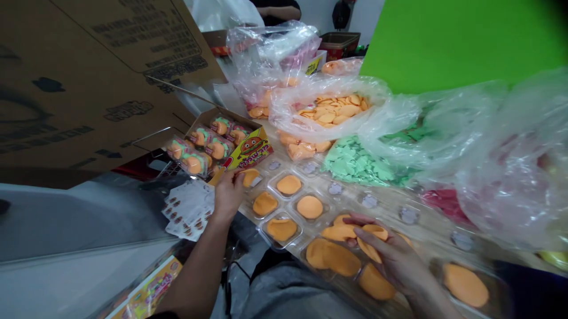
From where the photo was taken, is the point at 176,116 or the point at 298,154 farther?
the point at 176,116

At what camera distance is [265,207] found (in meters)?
0.344

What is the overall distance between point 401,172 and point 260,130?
347mm

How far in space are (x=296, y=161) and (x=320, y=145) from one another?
102 millimetres

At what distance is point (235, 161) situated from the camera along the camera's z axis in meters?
0.354

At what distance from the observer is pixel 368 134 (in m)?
0.323

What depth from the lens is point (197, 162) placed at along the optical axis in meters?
0.317

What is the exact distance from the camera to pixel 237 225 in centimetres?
93.5

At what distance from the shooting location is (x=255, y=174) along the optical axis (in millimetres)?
356

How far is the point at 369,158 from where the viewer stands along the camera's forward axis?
35.1 centimetres

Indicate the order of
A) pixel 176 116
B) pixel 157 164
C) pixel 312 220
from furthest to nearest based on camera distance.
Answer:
pixel 157 164, pixel 176 116, pixel 312 220

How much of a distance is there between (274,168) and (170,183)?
3.214ft

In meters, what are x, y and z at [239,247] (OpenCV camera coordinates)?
(-0.294, 0.725, 0.856)

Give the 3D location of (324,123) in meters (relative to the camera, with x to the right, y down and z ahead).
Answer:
(0.118, -0.149, 0.447)

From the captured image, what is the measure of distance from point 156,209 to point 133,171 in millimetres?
636

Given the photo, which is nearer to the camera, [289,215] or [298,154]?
[289,215]

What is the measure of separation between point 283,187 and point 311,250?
0.589ft

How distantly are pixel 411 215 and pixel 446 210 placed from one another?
0.075m

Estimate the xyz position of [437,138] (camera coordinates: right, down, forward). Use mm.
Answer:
(341, -60, 315)

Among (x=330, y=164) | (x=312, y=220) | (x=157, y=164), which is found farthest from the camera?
(x=157, y=164)

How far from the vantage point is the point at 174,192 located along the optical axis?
0.754 metres

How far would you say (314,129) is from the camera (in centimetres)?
34.6

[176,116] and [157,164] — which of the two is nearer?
[176,116]
